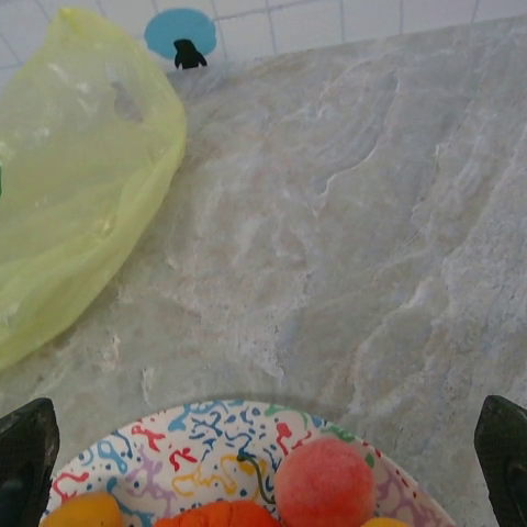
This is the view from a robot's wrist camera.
If the image's left-right axis were reversed, which side of the orange-red fruit seen at (x=324, y=480) would the wrinkled orange fruit seen at (x=94, y=509) be on: right or left?

Right

To make the orange-red fruit seen at (x=324, y=480)'s bounding box enclose the wrinkled orange fruit seen at (x=94, y=509) as well, do you extend it on the left or right side?

Left

Would you need to subtract from the plastic bag seen at (x=9, y=286)'s x-coordinate to reach the centre's x?

No

